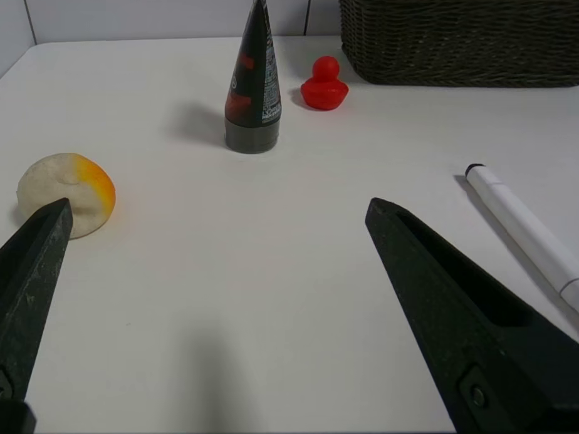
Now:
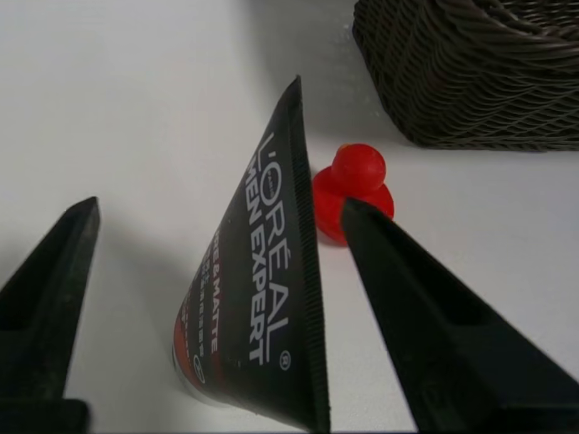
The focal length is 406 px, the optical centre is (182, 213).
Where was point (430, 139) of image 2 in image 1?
[378, 74]
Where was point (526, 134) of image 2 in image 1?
[433, 68]
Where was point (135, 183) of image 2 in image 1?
[208, 95]
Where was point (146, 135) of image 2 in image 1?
[216, 82]
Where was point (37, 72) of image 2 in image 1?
[159, 63]
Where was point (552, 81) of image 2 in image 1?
[414, 17]
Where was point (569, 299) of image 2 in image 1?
[459, 136]
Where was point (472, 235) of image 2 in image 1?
[402, 114]
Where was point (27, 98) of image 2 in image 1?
[154, 71]
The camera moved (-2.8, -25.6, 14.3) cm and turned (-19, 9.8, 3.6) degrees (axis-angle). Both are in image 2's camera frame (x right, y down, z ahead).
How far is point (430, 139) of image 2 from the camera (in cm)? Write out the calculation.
In image 1: (378, 74)
Lens distortion: small
With the camera's turn undone = (378, 74) rotated by (19, -9.8, -3.6) degrees = (312, -98)
Disparity in y = -98 - 139 = -237 px
Pixels from centre = -98 - 213 = -311 px
Depth = (focal length * move down - pixels from centre * move ahead) / disparity = (406 * (-25.6) - (-311) * 14.3) / (-237) = (-10393.6 - (-4447.3)) / (-237) = -5946.3 / (-237) = 25.1 cm
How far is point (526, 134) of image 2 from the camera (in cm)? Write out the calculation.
In image 1: (433, 68)
Lens distortion: small
With the camera's turn undone = (433, 68) rotated by (19, -9.8, -3.6) degrees = (369, -104)
Disparity in y = -104 - 134 = -238 px
Pixels from centre = -104 - 213 = -317 px
Depth = (focal length * move down - pixels from centre * move ahead) / disparity = (406 * (-25.6) - (-317) * 14.3) / (-238) = (-10393.6 - (-4533.1)) / (-238) = -5860.5 / (-238) = 24.6 cm
